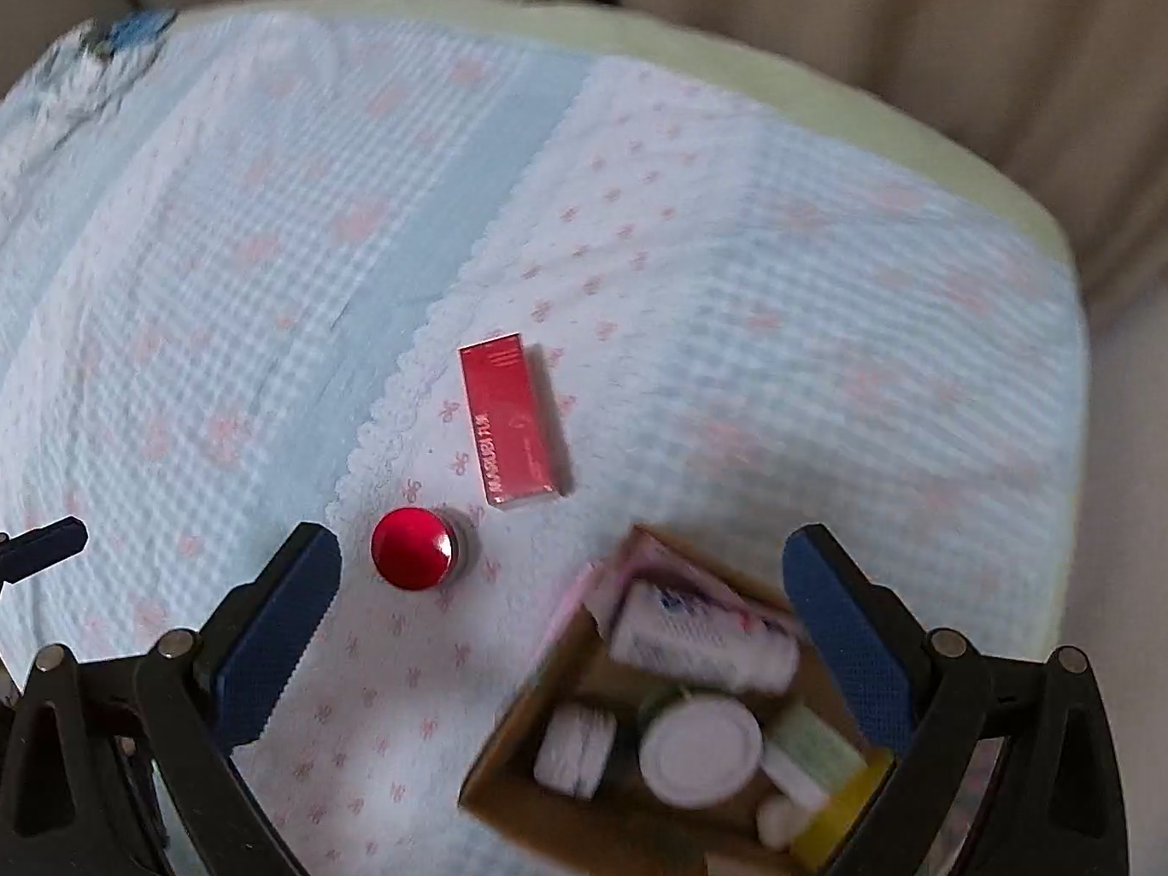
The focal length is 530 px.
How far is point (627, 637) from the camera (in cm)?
25.3
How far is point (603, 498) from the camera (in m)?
0.328
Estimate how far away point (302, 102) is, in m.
0.482
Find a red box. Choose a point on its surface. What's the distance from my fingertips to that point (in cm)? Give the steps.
Where the fingertips would meet: pixel (562, 527), depth ~ 12.9 cm
Red box: pixel (507, 419), depth ~ 31.2 cm
Ahead = object depth - fingertip depth = 31.2 - 12.9 = 18.3 cm
Right of the fingertips ~ -3.2 cm
Down from the fingertips ~ -1.5 cm
Straight-line distance = sqrt(ahead**2 + right**2 + down**2) = sqrt(18.3**2 + (-3.2)**2 + (-1.5)**2) = 18.6 cm
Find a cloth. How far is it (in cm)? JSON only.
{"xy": [231, 273], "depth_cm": 41.0}
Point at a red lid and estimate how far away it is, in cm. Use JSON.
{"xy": [412, 543], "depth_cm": 29.4}
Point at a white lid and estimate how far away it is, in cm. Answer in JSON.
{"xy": [701, 751], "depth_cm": 22.0}
